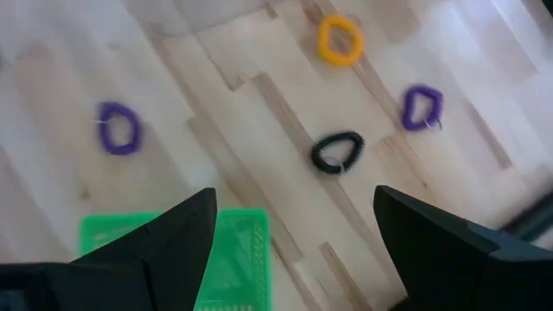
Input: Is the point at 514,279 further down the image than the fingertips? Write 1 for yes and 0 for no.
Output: 1.
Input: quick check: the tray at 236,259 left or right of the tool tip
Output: Left.
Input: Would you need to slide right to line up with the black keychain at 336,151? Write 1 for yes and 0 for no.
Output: 1
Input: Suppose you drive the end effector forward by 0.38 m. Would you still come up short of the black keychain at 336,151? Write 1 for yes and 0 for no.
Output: 0
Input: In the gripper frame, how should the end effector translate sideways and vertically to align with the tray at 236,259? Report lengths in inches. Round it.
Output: Left: 2 in; down: 6 in.
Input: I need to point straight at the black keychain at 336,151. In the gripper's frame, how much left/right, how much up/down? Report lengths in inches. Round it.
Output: Right: 2 in; down: 2 in.
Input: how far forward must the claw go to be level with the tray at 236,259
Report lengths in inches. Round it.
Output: 5 in.
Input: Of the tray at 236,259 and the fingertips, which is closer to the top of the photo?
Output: The fingertips.
